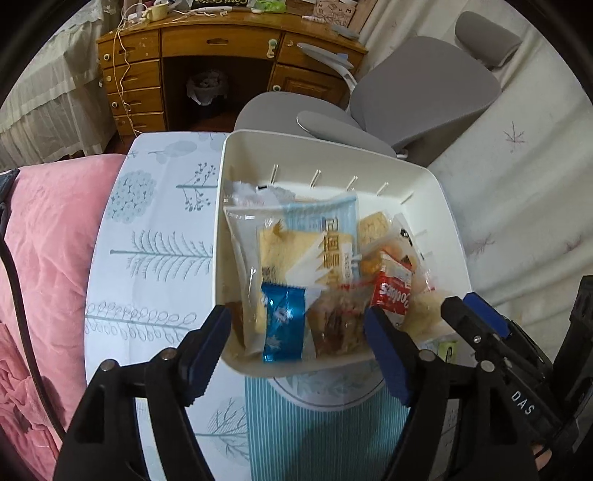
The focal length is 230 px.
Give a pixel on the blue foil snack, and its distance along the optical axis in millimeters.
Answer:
[284,321], 184 millimeters

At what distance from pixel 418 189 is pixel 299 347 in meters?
0.314

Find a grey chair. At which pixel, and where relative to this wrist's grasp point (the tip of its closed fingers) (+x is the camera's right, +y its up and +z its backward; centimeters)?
(407, 93), offset (31.9, 48.6, -34.6)

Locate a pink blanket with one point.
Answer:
(44, 240)

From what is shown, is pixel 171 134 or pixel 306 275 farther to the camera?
pixel 171 134

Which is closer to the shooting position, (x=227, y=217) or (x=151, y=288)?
(x=227, y=217)

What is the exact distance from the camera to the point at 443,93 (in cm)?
37.2

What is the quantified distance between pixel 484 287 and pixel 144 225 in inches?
23.89

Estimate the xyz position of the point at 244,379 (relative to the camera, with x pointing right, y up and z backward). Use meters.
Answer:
(-0.056, -0.142, -0.218)

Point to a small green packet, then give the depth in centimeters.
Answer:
(446, 349), 28.2 centimeters

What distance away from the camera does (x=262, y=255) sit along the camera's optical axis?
7.90 inches

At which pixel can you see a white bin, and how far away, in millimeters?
[441,207], 295 millimeters

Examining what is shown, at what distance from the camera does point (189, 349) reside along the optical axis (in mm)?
77

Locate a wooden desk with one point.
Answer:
(222,55)

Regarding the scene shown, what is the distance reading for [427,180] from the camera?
12.34 inches

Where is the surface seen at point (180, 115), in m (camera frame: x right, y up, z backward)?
(-0.657, 0.777, -1.018)

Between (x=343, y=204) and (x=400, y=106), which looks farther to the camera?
(x=400, y=106)

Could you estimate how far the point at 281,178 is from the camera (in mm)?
310

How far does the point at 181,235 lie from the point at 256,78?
51.98 inches

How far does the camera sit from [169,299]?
227mm

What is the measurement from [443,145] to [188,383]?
63.5cm

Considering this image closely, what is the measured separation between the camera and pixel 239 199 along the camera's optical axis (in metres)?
0.201

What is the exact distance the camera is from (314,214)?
0.215m
